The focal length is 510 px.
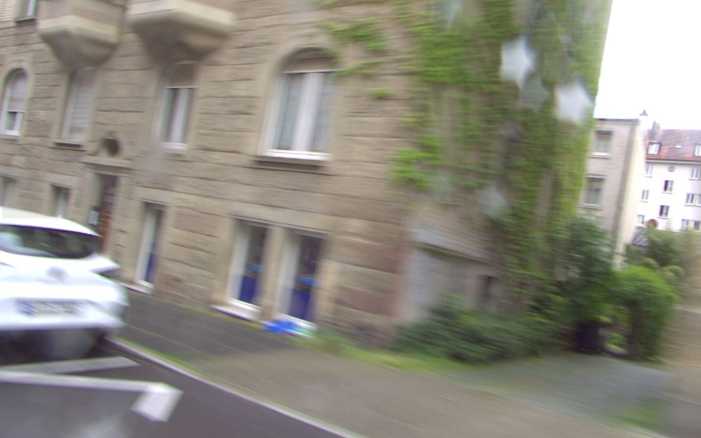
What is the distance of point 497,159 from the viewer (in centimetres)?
1040

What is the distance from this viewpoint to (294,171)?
8.81m

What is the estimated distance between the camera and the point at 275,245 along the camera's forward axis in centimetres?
888

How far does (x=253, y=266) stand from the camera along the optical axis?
33.2 feet

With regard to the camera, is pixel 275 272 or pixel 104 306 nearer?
pixel 104 306

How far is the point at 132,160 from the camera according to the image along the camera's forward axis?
11701 mm

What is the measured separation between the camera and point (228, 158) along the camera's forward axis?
9.90 m

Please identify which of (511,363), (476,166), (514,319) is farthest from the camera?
(514,319)

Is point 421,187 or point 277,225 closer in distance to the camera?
point 421,187

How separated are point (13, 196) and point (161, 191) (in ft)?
21.0

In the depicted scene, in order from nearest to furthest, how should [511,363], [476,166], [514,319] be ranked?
1. [476,166]
2. [511,363]
3. [514,319]

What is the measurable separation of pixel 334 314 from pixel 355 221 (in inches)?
55.3

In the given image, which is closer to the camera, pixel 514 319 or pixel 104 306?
pixel 104 306

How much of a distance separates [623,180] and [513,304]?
734 inches

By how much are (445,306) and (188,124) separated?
237 inches

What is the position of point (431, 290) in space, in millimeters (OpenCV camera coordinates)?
(1377, 1158, 8571)

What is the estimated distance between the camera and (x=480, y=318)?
30.4 ft

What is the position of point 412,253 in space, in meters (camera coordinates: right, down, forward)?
(0.99, 0.52, 8.00)

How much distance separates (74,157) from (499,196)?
10.1m

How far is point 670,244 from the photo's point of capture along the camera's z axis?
29.5 m

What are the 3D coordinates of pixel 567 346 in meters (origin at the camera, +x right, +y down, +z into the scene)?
(7.13, 4.00, 16.05)

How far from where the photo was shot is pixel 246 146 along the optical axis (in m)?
9.61

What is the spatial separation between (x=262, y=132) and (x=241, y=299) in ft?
9.59
